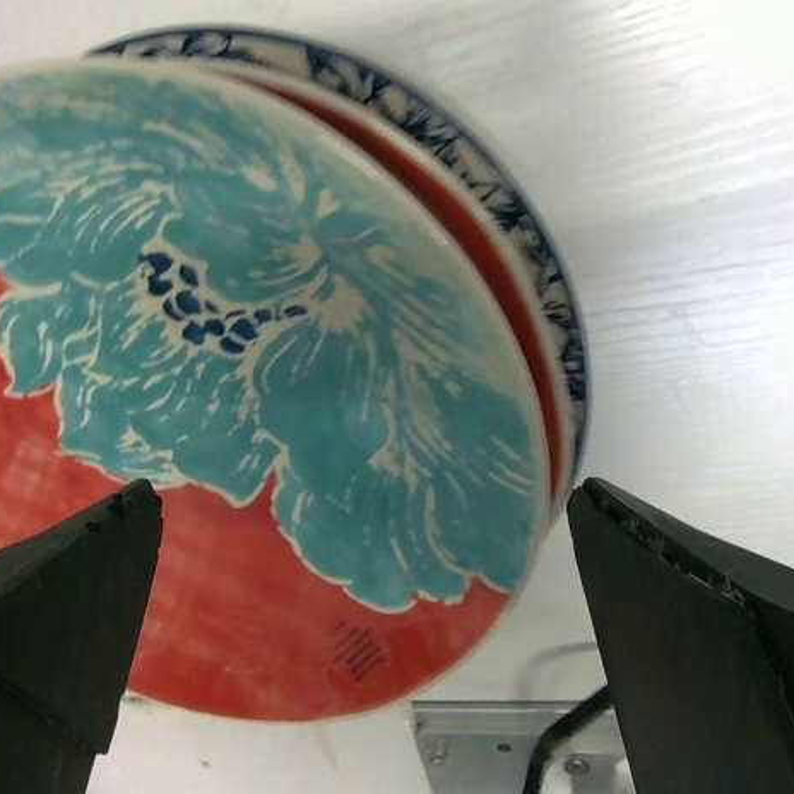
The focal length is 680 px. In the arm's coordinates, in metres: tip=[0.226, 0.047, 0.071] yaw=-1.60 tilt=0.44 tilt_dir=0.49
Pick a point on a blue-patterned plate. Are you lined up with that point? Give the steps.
Blue-patterned plate: pixel (315, 62)
Where the gripper would land: (394, 417)
Offset right in the picture ~ -0.025 m
Offset up in the picture ~ 0.085 m
Picture right, in the arm's axes = (cos(yaw), sin(yaw)) = (cos(-1.60), sin(-1.60)) = (-0.029, -1.000)
Picture up, in the arm's axes = (-sin(yaw), cos(yaw)) = (1.000, -0.029)
Move = offset right * picture right + offset up * picture up = -0.025 * (-0.029, -1.000) + 0.085 * (1.000, -0.029) = (0.086, 0.023) m
Goal = tip + move = (0.226, 0.047) + (0.086, 0.023) = (0.312, 0.070) m
Distance to move = sqrt(0.086**2 + 0.023**2) = 0.089 m
Lined up (within 0.02 m)? 0.089 >= 0.02, so no
